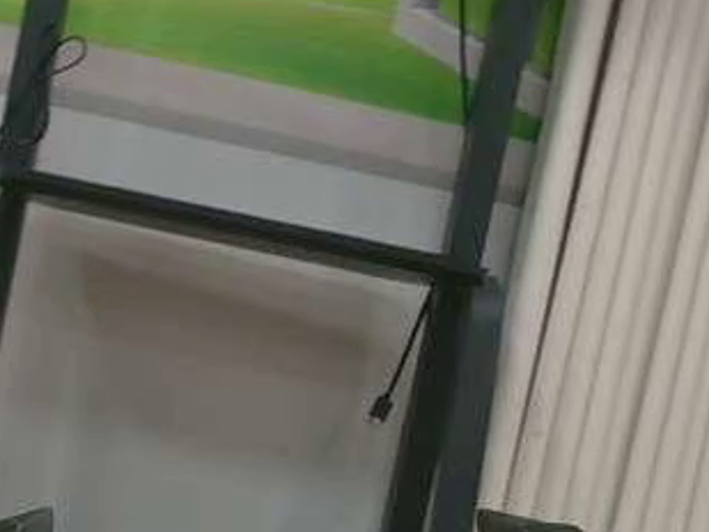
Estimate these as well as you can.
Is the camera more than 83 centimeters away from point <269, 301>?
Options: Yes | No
Yes
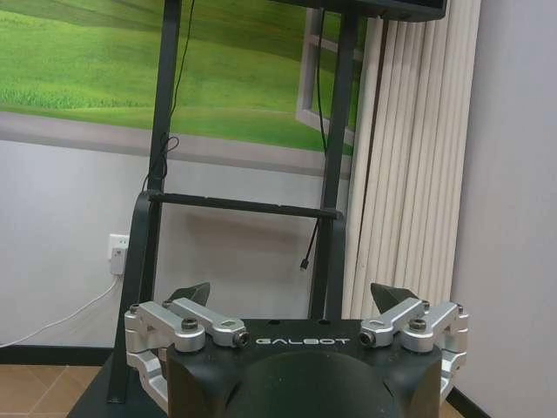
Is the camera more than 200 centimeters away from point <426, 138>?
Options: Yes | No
No
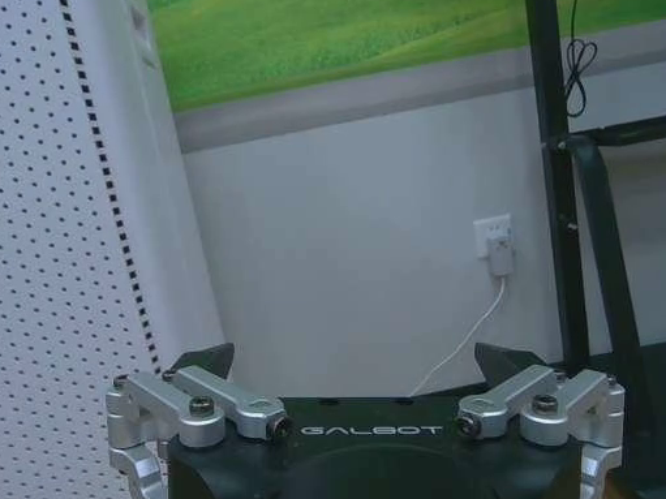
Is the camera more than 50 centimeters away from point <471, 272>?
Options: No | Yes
Yes
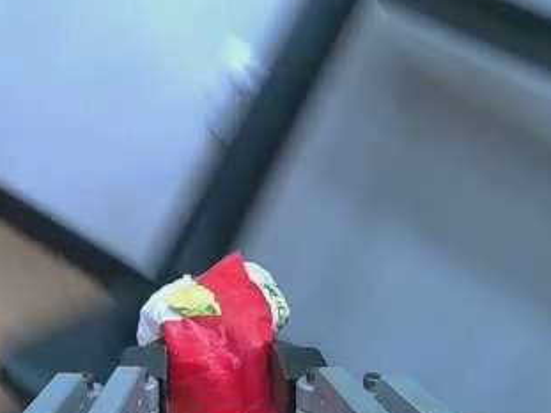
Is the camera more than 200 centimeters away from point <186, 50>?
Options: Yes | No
No
